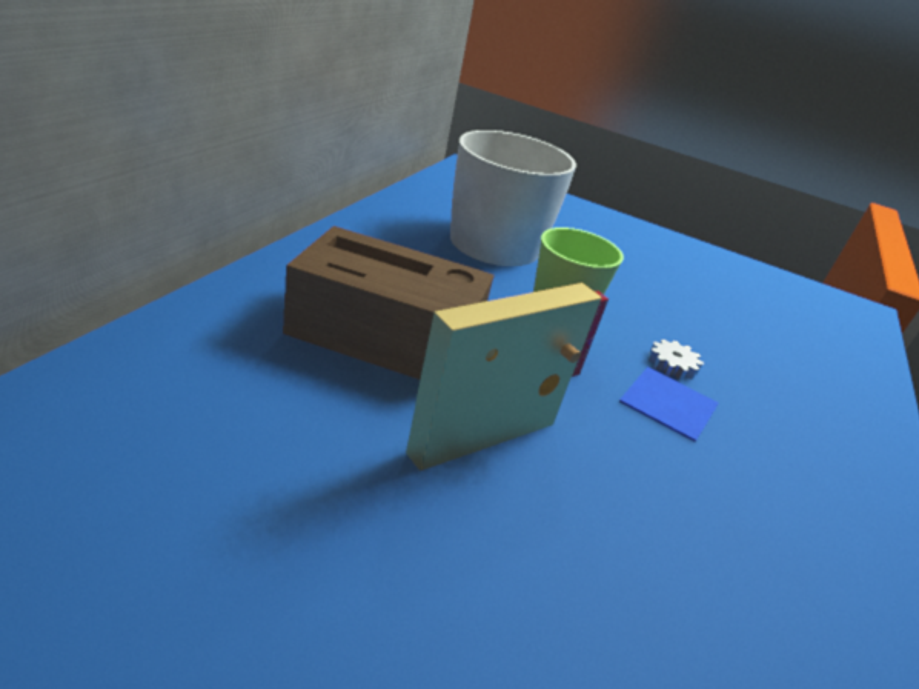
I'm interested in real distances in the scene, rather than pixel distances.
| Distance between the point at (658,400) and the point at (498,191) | 0.32 metres |
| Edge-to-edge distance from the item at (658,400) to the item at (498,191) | 0.23 metres |
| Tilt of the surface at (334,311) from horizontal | 90 deg |
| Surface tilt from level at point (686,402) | 0 deg |
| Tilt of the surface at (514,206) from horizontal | 86 deg |
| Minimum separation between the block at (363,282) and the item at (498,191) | 0.17 metres |
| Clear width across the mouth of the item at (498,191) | 0.14 metres |
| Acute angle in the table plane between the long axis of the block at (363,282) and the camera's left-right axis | 16 deg |
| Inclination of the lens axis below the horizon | 33 deg |
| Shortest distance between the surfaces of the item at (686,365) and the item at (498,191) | 0.21 metres |
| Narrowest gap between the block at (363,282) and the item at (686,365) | 0.20 metres |
